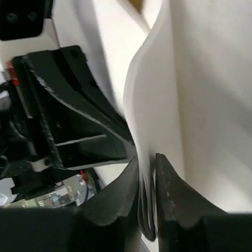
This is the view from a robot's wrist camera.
- Advance the TCP 0.06 metres along its approach direction: would it remain short of the sheet at pixel (154,89)?
- No
- By how much, and which way, is the sheet at pixel (154,89) off to the side of the gripper?
- My estimate is 0.003 metres right.
